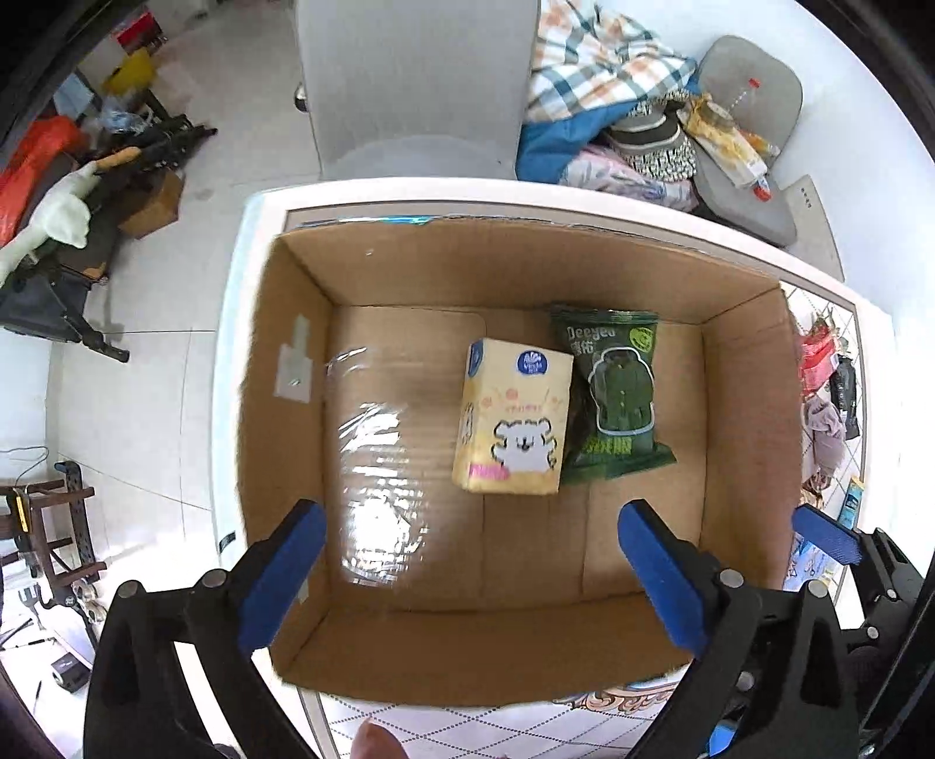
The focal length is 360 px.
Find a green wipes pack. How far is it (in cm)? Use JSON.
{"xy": [620, 386], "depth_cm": 21.2}
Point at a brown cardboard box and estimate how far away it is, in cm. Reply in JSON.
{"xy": [293, 648], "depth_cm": 15.5}
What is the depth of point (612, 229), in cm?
27.8
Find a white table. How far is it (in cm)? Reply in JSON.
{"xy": [234, 327], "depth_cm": 25.1}
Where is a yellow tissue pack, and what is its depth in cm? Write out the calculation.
Position in the image: (515, 421)
Endpoints: (504, 493), (523, 343)
Apparent size = √((523 - 504)² + (493 - 343)²) = 151 px
Real size ≈ 9.1 cm
Distance from the camera = focal length × real size / apparent size = 360 × 9.1 / 151 = 21.7 cm
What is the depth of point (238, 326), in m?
0.251
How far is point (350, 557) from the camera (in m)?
0.237
